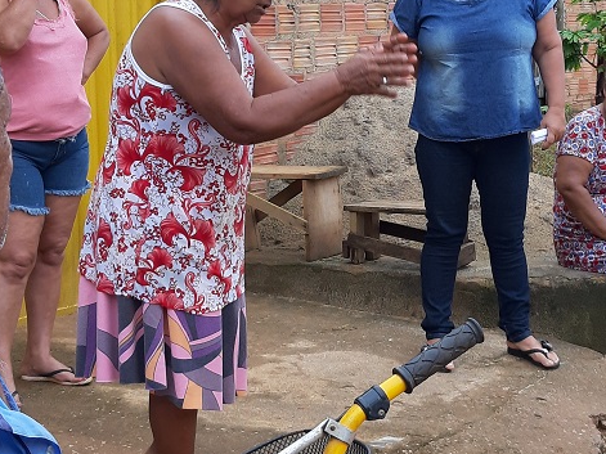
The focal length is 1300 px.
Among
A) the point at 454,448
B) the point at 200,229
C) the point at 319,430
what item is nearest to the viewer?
the point at 319,430

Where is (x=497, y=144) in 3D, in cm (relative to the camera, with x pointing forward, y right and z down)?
(479, 72, -31)

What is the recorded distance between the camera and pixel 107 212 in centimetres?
321

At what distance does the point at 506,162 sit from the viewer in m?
4.81

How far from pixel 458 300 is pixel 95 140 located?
1802 millimetres

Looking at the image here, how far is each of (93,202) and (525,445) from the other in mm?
1682

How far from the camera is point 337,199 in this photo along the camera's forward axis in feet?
20.0

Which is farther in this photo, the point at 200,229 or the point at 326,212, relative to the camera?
the point at 326,212

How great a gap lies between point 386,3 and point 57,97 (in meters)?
3.67

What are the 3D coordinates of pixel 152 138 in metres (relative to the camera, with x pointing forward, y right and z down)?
(3.09, -0.35, -0.21)

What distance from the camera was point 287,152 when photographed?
690cm

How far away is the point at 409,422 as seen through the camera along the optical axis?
4.27 metres

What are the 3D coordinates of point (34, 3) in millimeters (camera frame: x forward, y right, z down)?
(4075, -830, -695)

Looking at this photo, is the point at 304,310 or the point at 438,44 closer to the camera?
the point at 438,44

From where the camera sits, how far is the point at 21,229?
13.7 ft

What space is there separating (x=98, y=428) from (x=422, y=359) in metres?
2.41

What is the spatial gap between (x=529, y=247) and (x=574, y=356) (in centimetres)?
149

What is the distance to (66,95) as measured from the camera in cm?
424

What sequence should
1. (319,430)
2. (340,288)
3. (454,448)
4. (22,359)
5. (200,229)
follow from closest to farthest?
1. (319,430)
2. (200,229)
3. (454,448)
4. (22,359)
5. (340,288)

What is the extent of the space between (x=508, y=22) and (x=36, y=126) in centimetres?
173

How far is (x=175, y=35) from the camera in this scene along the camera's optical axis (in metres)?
2.94

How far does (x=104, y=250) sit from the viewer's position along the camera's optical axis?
3212mm
